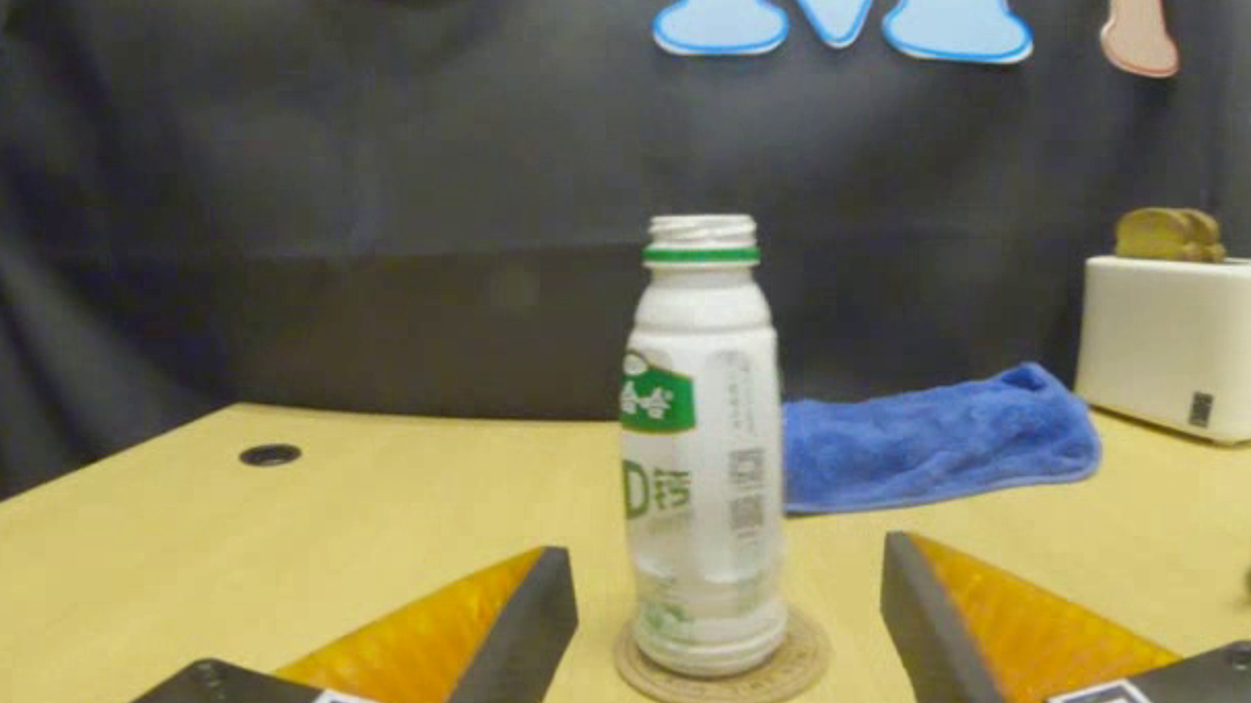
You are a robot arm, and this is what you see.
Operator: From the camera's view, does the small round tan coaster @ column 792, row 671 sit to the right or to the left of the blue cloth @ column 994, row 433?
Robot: left
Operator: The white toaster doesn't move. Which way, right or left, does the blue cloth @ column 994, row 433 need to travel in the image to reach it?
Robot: right
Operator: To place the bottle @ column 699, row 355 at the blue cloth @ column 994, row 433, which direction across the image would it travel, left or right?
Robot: right
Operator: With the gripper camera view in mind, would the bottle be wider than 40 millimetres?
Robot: yes
